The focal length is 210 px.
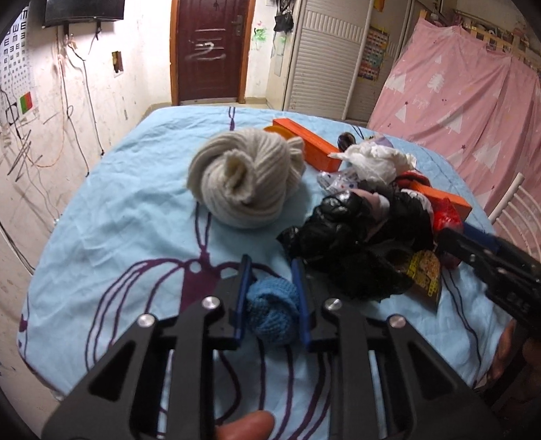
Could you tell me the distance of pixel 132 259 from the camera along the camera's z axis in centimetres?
11.8

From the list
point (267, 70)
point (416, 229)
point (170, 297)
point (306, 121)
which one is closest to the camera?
point (170, 297)

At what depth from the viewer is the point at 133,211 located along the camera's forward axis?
0.14m

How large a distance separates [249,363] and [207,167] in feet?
0.41

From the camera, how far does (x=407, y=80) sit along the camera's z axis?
1.16m

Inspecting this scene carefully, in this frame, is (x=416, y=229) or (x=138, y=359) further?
(x=416, y=229)

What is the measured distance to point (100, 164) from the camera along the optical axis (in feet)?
0.58

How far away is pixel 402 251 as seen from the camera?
0.14 metres

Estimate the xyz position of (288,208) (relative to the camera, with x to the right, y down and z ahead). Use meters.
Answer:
(0.015, -0.010, 0.170)

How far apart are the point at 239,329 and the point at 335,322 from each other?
36mm

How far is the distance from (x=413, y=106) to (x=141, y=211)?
1805 millimetres

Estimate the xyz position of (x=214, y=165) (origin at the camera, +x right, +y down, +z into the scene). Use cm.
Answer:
(-3.8, -3.6, 13.6)

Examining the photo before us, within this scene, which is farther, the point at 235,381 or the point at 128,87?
the point at 128,87

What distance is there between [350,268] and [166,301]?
0.339 ft

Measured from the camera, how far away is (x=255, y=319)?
0.09 meters

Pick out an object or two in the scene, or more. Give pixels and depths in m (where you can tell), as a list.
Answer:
- dark snack wrapper [425, 272]: 0.126 m
- black plastic bag [354, 245]: 0.101 m
- beige rolled scarf [245, 184]: 0.126 m
- small blue knitted ball [272, 309]: 0.090 m
- blue sheet [136, 217]: 0.140 m
- white chair [517, 217]

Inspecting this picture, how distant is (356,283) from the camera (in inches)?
4.14

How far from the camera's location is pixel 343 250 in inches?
4.01
